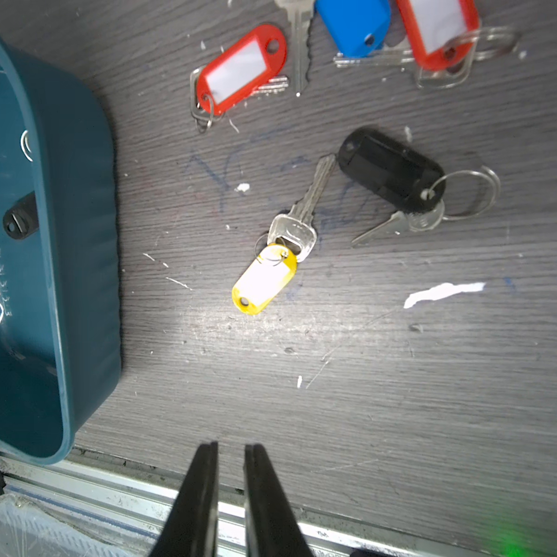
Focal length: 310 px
After spinning the image a full circle, would the rounded teal plastic storage box at [9, 308] lie left or right of centre?
left
Of two statements, 'the rounded teal plastic storage box at [9, 308] is left of the centre' and 'the rounded teal plastic storage box at [9, 308] is right of the centre', which is true, the second or the first?
the first
